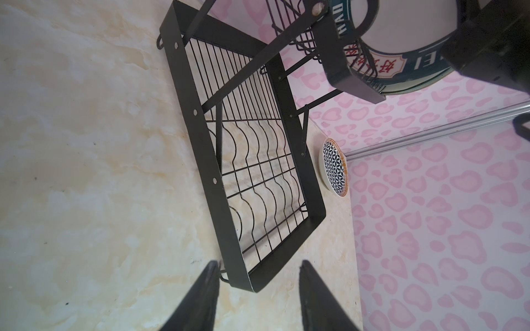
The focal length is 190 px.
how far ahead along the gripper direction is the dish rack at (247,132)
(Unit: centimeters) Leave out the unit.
32.5
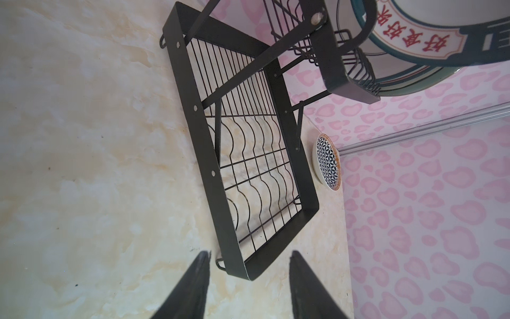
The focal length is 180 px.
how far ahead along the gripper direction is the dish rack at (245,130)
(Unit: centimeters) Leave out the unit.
32.8
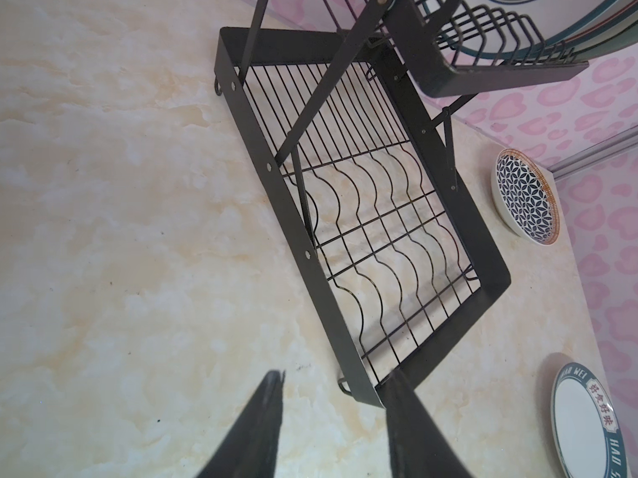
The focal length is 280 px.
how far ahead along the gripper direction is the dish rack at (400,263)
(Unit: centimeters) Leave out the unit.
27.8
